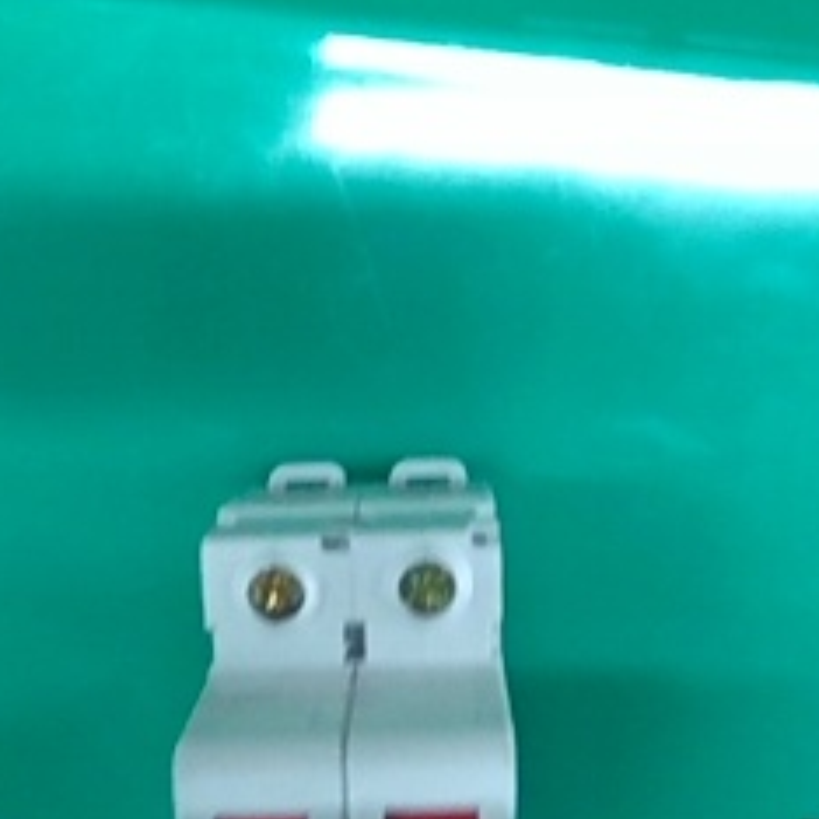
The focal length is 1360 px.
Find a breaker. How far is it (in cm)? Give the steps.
Position in the image: (344, 754)
Endpoints: (177, 803), (513, 792)
Size in the image = √((513 − 177)² + (803 − 792)²) = 336 px
Actual size ≈ 3.7 cm
Distance = focal length × actual size ÷ size in the image = 1360 × 3.7 ÷ 336 = 15.0 cm
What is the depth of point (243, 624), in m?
0.172
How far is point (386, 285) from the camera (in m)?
0.199
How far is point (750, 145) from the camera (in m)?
0.198
